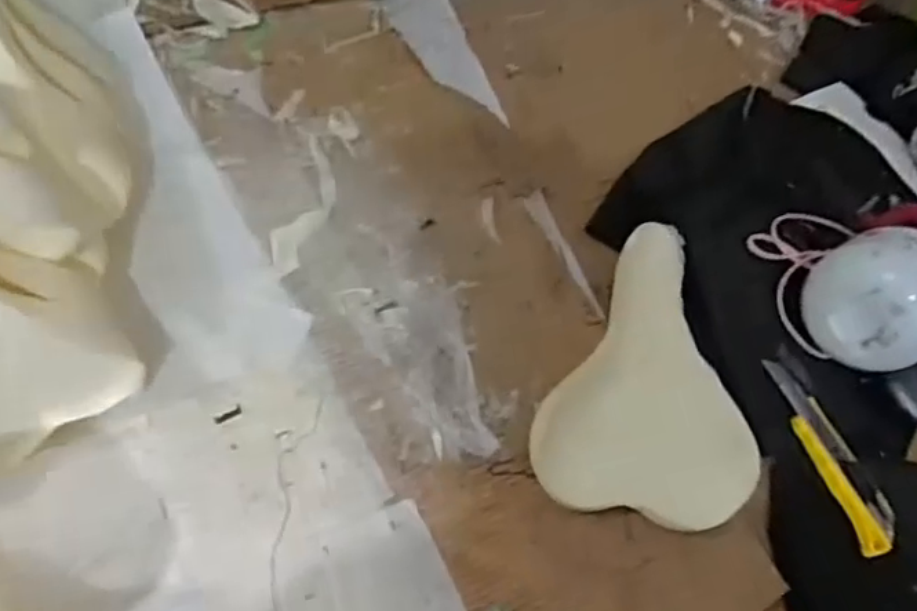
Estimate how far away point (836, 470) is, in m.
0.65
